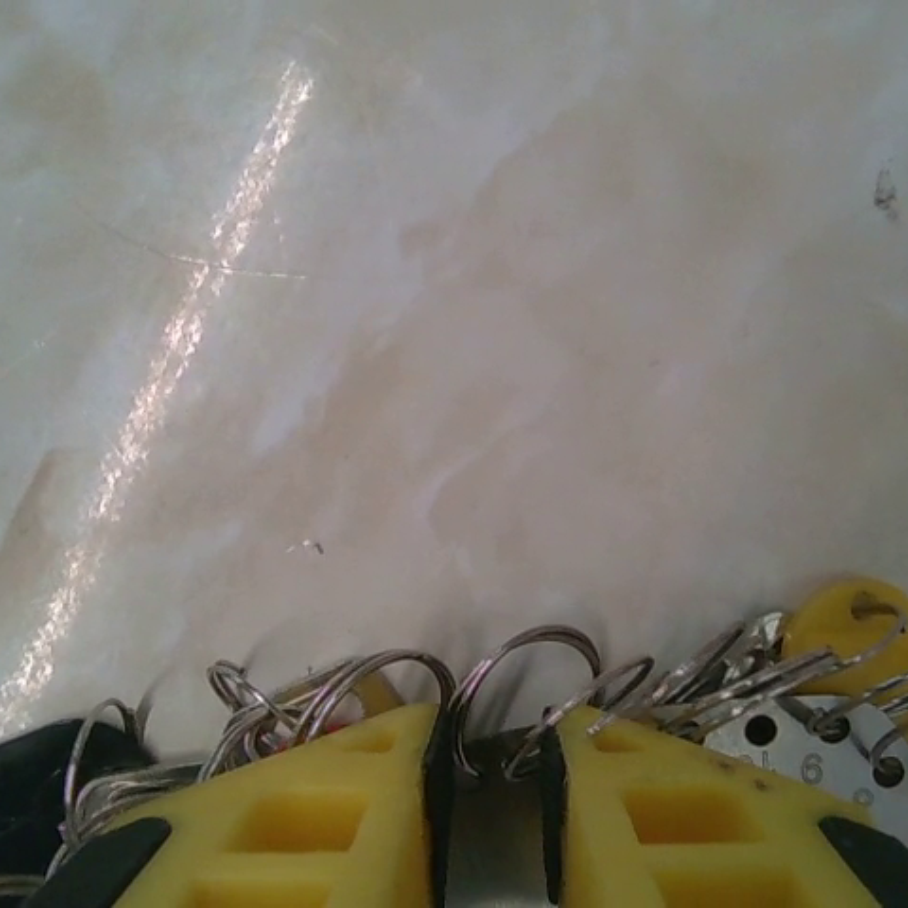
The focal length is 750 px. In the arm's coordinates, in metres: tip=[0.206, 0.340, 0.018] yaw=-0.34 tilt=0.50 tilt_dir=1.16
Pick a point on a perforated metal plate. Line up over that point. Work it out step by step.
Perforated metal plate: at (835, 767)
Going straight down, the gripper lands at: (496, 723)
Offset right in the picture ≈ 0.044 m
Offset up in the picture ≈ -0.005 m
Picture right, in the arm's axes = (cos(yaw), sin(yaw)) = (cos(-0.34), sin(-0.34)) = (0.943, -0.333)
Picture up, in the arm's axes = (-sin(yaw), cos(yaw)) = (0.333, 0.943)
Move = offset right · picture right + offset up · picture up = 0.044 · (0.943, -0.333) + (-0.005) · (0.333, 0.943) = (0.040, -0.019) m
Target = tip + move = (0.206, 0.340) + (0.040, -0.019) = (0.246, 0.321) m
Distance to move = √(0.040² + (-0.019)²) = 0.044 m
Lined up before moving (within 0.02 m)? 0.044 ≥ 0.02, so no
